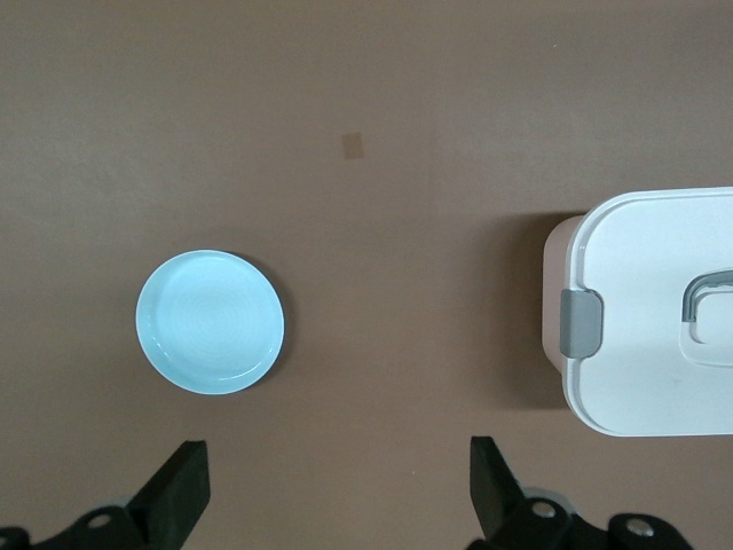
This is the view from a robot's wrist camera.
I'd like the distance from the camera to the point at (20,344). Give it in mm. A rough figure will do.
576mm
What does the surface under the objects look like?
It is a plain, smooth brownish surface with a slight sheen.
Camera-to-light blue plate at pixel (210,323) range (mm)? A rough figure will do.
568mm
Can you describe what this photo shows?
A round light blue plate sits on the left, and a white lidded container with a grey handle and a grey latch is on the right, partly cut off by the edge of the photo. Two black gripper parts reach in from the bottom. The rest of the view is mostly bare.
